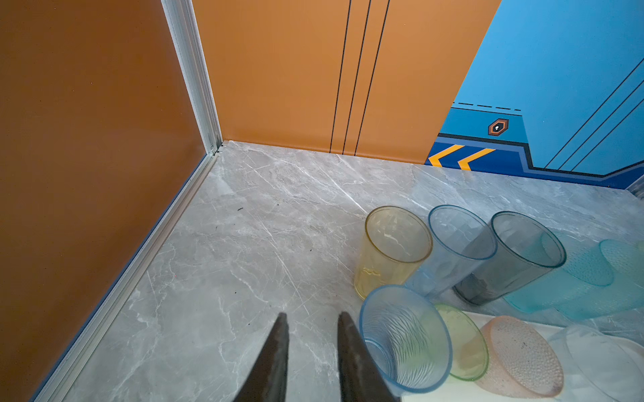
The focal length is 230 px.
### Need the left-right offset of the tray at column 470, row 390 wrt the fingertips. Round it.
About 0.20 meters to the right, I think.

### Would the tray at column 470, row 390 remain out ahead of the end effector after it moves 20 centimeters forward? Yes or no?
no

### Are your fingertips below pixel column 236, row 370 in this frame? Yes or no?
No.

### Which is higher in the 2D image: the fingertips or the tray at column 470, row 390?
The fingertips are higher in the 2D image.

